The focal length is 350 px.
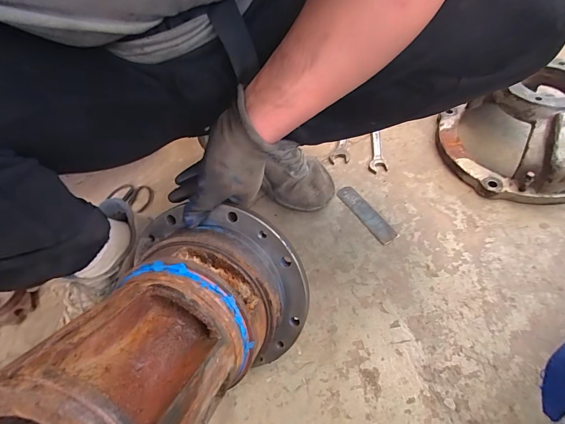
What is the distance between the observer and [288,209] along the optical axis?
67.8 cm

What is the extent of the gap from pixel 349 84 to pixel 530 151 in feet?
1.439

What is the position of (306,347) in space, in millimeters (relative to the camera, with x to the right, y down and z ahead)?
(38, 203, 517)

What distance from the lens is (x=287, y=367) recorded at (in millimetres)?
503

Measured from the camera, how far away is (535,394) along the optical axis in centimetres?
43.5

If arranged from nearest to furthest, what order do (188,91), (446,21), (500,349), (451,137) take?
1. (446,21)
2. (188,91)
3. (500,349)
4. (451,137)

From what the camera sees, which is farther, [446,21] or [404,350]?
[404,350]

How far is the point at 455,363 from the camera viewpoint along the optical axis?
18.48 inches

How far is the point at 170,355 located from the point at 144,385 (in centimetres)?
3.6

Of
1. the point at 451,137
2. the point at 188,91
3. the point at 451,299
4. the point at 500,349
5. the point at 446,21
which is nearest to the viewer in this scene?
the point at 446,21

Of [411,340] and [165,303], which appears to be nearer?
[165,303]

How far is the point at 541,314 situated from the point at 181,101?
58.6 cm

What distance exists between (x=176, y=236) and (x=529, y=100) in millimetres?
609

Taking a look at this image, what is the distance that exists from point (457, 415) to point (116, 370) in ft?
1.357

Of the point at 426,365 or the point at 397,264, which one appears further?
the point at 397,264

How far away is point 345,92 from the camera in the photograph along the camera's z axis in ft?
1.153

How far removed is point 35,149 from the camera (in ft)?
0.981

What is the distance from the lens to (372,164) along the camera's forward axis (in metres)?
0.720

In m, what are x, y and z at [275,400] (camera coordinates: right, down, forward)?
(-0.008, 0.261, 0.480)

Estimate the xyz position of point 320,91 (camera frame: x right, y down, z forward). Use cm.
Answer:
(3.8, -11.9, 34.0)

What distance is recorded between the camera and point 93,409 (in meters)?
0.225

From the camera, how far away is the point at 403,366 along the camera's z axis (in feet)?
1.573

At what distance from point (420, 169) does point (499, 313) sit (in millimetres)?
319
